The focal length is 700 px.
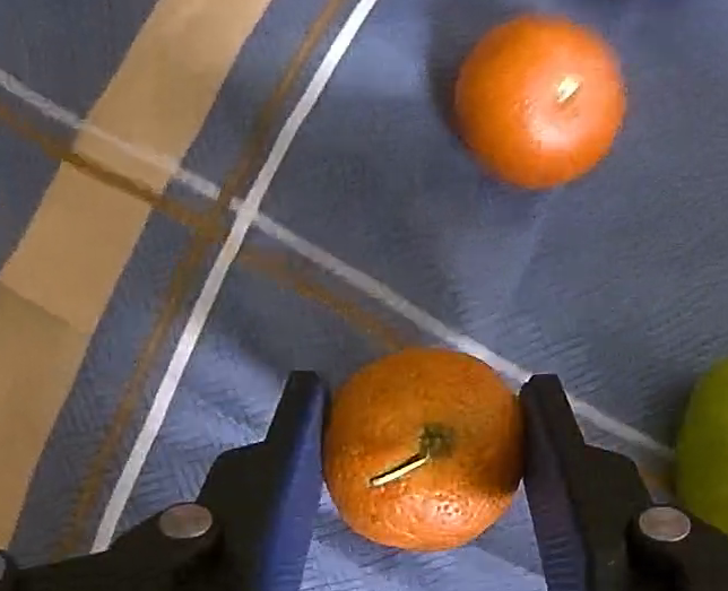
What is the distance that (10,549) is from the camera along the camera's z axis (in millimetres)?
132

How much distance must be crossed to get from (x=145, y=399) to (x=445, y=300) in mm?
69

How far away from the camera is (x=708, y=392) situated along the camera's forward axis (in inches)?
5.61

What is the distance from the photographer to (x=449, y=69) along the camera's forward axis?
0.525 feet

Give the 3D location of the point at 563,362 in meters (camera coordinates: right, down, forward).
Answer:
(0.045, 0.016, 0.154)

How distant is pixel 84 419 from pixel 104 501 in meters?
0.018

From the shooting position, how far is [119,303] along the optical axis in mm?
143

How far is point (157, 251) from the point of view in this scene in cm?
14.6

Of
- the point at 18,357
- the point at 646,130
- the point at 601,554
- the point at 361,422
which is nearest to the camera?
the point at 601,554

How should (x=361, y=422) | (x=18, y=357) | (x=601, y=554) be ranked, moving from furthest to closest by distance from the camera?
(x=18, y=357) > (x=361, y=422) > (x=601, y=554)

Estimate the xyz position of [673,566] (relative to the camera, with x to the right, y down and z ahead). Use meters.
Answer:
(0.034, 0.032, 0.069)

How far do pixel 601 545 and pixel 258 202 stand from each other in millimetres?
103

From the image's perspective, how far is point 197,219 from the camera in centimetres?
14.8

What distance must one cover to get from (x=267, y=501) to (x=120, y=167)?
0.092 m

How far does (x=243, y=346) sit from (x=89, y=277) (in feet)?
0.121

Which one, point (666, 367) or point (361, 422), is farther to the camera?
point (666, 367)

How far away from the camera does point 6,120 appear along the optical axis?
14.4 centimetres

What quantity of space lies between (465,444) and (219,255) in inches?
2.71

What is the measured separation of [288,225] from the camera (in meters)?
0.150

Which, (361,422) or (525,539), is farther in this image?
(525,539)

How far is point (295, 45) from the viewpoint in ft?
0.511

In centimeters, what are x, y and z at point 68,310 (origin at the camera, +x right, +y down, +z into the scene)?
(-6.4, 0.5, 14.1)

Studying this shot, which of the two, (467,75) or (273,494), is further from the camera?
(467,75)
